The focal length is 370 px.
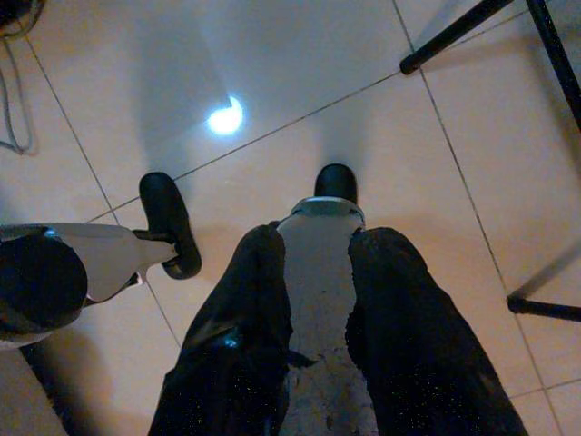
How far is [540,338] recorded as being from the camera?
0.606m

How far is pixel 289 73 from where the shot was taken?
564 millimetres

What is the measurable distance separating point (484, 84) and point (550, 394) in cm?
52.6

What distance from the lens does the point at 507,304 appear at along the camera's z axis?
601 millimetres

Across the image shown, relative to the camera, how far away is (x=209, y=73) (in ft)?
1.901

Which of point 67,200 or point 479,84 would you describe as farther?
point 67,200

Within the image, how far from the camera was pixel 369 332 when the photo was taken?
0.068 metres

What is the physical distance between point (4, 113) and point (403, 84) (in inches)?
26.18

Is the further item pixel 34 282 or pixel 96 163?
pixel 96 163

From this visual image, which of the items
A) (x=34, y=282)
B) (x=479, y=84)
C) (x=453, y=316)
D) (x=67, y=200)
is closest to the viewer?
(x=453, y=316)

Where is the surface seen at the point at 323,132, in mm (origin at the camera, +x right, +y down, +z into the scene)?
(51, -128, 578)

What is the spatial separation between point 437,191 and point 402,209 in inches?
2.33

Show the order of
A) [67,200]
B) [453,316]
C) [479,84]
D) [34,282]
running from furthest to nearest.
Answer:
[67,200], [479,84], [34,282], [453,316]

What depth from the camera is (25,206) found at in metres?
0.661

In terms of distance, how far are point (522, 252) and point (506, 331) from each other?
0.461 feet

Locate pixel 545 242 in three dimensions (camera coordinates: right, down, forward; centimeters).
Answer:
(39.7, 4.4, 57.1)

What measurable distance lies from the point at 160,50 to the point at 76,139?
0.211m

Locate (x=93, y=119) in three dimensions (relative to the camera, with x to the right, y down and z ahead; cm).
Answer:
(-33.2, -15.8, 61.5)

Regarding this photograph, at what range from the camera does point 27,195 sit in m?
0.656

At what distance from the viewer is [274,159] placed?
0.596 m

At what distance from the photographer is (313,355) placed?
88 mm

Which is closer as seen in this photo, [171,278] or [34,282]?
[34,282]

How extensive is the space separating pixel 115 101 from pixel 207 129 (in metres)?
0.162
